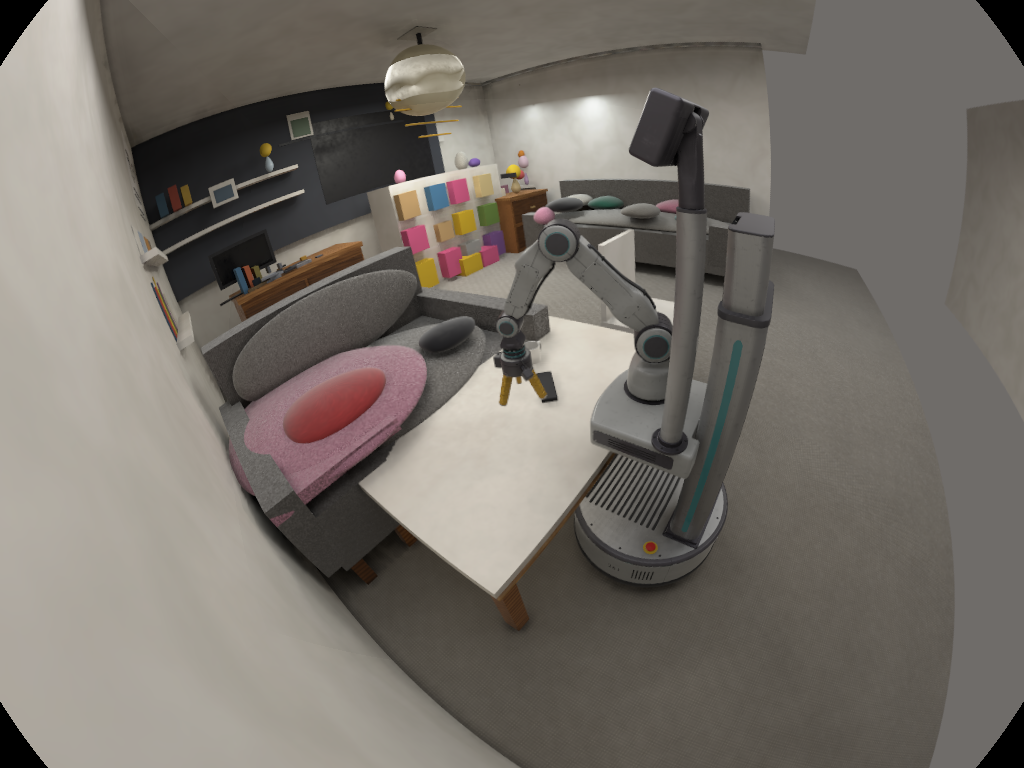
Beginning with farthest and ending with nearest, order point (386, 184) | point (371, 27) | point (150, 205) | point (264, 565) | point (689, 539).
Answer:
point (386, 184) > point (150, 205) > point (371, 27) > point (689, 539) > point (264, 565)

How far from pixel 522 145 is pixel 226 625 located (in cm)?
612.5

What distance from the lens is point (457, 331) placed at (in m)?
1.607

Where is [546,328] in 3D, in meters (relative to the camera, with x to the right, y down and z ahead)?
(0.167, -0.268, 1.734)

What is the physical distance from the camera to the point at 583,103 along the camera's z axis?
153.05 inches

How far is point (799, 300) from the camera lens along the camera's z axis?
2743 millimetres

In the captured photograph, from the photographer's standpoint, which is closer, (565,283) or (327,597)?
(327,597)

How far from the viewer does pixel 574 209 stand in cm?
392.5

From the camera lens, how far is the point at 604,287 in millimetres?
801

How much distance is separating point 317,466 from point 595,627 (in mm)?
1069

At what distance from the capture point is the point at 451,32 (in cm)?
224.6

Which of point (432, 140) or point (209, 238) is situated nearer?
point (209, 238)

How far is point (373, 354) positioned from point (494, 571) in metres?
1.110

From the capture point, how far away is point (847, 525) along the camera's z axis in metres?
1.022

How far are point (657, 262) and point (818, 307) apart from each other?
176.3 centimetres

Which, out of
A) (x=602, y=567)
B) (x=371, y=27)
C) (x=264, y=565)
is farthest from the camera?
(x=371, y=27)

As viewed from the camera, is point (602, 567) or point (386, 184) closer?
point (602, 567)

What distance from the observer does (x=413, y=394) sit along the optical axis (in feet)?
4.223

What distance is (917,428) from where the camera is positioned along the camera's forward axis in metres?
1.233

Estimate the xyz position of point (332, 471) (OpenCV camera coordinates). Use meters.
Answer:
(-0.559, 0.273, 1.016)

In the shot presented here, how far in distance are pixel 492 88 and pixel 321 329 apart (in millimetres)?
5364

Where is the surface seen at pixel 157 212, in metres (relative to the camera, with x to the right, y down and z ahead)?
(-3.411, -1.650, 2.004)

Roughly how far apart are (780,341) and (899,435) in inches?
46.83
